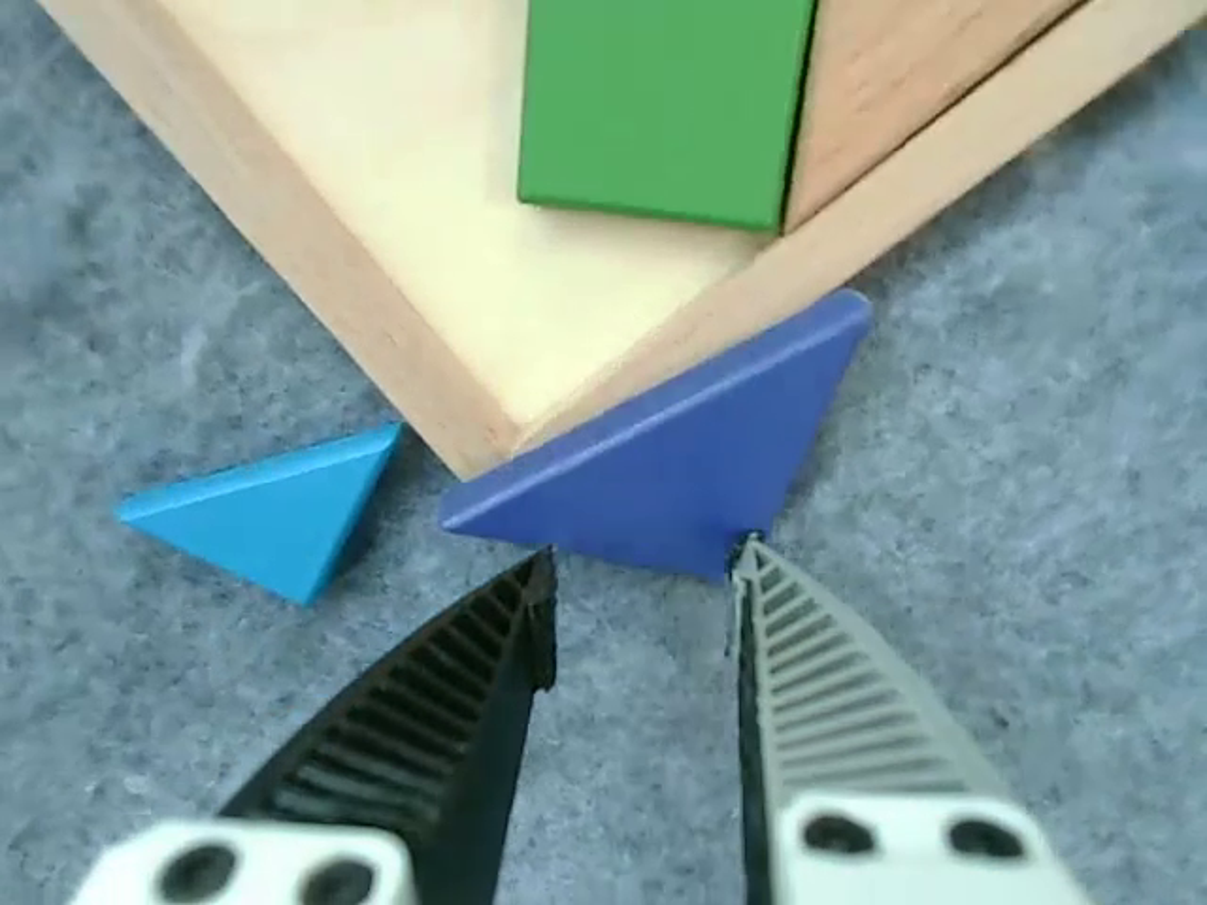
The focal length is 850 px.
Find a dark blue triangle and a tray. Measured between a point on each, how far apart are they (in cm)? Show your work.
Dark blue triangle: pixel (661, 462), depth ≈ 12.1 cm
Tray: pixel (266, 191), depth ≈ 11.9 cm
Difference in the image plane ≈ 6.7 cm
Depth difference = 12.1 − 11.9 = 0.2 cm
Straight-line distance = √(difference in the image plane² + depth difference²) = √(6.7² + 0.2²) = 6.7 cm
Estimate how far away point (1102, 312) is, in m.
0.123
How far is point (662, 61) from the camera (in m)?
0.109
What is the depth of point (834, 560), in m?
0.139
